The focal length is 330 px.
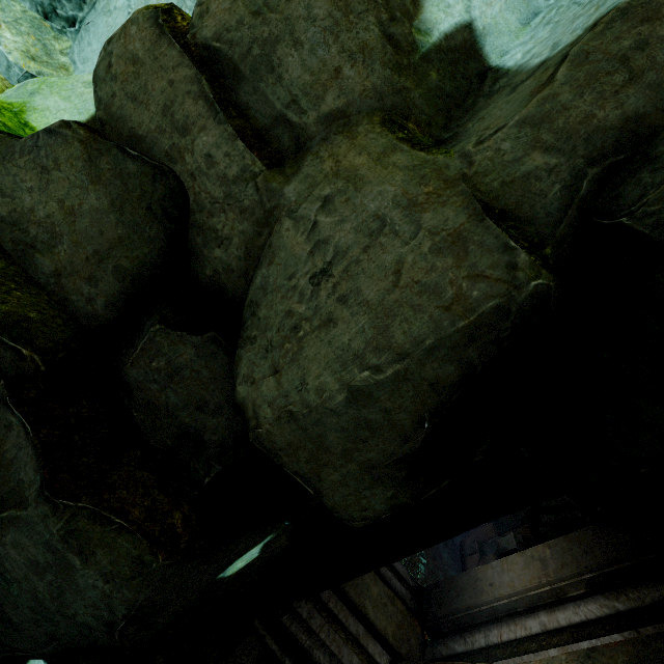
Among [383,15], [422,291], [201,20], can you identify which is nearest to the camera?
[422,291]

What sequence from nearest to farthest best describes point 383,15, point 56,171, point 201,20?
point 383,15 → point 201,20 → point 56,171

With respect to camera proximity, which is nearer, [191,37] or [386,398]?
[386,398]

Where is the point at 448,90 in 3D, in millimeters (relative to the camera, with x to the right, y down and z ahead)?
(592, -1224, 1685)

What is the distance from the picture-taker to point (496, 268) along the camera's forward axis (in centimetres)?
122

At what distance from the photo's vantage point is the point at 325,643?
366 cm

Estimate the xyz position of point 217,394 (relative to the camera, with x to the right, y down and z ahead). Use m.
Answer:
(-0.69, 0.38, 1.99)

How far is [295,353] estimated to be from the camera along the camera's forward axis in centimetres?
165

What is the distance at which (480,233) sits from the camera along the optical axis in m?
1.27

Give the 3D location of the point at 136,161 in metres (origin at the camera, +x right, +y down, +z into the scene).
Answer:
(-1.12, -0.98, 1.91)

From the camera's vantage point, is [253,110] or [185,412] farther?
[185,412]

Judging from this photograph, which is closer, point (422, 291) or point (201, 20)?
point (422, 291)

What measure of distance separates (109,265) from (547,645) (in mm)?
5645

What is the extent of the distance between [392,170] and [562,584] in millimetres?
5133

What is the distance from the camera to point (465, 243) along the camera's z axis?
4.20 ft

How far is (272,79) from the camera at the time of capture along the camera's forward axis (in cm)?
177

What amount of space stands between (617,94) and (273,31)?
1.60m

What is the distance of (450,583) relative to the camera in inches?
195

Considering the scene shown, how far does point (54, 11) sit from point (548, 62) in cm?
595

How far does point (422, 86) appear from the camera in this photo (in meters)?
1.67

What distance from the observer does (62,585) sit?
70.8 inches

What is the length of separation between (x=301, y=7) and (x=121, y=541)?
2865 millimetres

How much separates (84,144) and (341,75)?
1522 mm
